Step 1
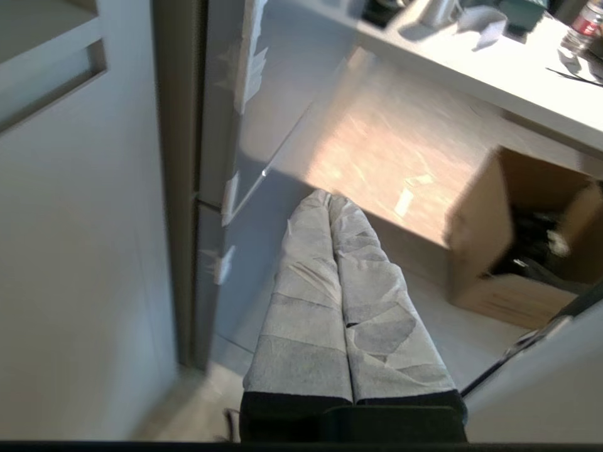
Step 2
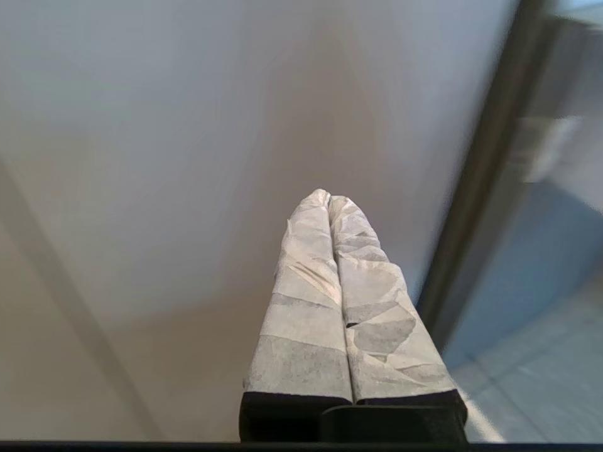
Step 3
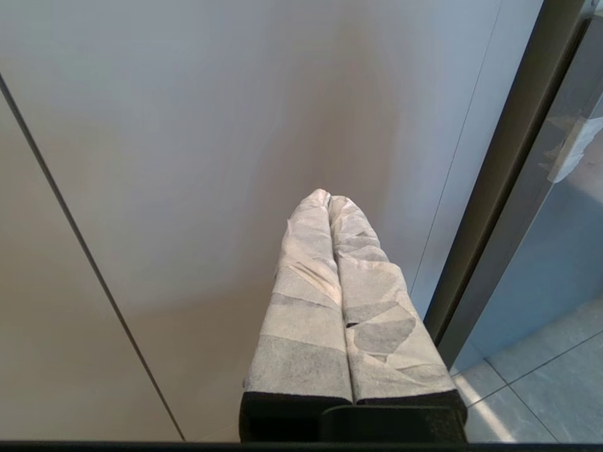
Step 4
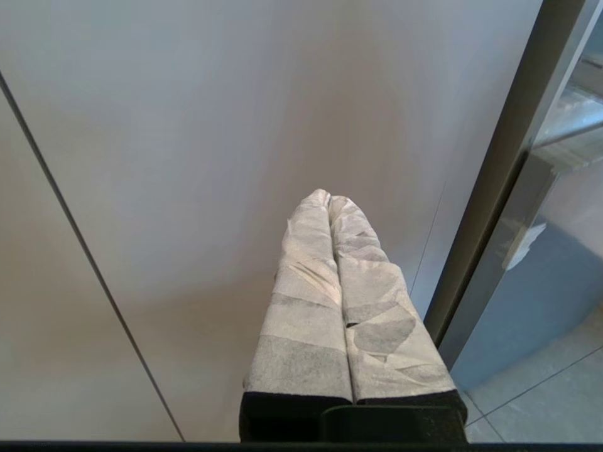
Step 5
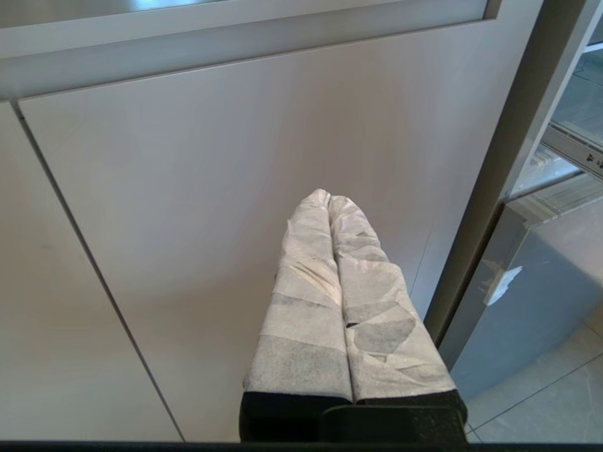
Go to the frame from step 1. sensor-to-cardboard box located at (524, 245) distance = 1.5 m
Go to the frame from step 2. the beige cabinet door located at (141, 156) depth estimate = 0.3 m
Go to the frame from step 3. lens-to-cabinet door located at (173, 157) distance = 0.4 m
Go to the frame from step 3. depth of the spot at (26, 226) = 0.3 m
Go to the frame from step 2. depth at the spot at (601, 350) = 1.0 m
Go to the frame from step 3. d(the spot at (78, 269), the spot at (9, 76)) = 0.2 m
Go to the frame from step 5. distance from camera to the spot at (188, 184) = 0.4 m
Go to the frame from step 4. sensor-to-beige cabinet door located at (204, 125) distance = 0.4 m
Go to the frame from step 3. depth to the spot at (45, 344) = 0.4 m
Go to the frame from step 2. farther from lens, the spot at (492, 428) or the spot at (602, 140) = the spot at (492, 428)
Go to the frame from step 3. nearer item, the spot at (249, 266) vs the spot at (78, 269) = the spot at (78, 269)
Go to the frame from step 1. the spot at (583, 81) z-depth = 1.1 m
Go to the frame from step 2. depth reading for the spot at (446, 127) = 0.5 m
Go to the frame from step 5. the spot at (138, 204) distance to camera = 0.4 m
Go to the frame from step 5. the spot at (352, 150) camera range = 0.5 m
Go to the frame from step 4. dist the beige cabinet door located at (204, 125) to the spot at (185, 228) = 0.1 m
